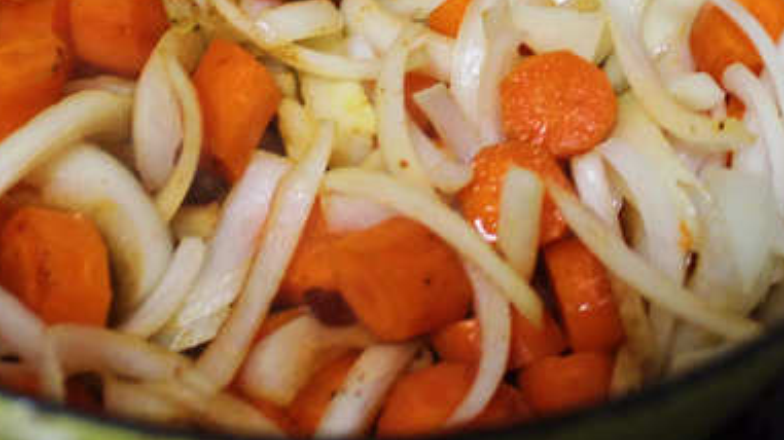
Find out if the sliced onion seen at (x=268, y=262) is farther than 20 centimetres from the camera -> yes
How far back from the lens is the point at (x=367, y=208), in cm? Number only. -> 38
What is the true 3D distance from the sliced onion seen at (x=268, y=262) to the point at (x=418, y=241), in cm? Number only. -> 3
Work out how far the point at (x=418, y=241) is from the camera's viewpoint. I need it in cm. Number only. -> 37
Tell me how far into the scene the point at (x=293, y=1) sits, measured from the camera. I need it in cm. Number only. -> 43
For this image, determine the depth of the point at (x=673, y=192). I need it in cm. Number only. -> 39
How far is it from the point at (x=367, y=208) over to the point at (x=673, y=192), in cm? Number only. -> 6
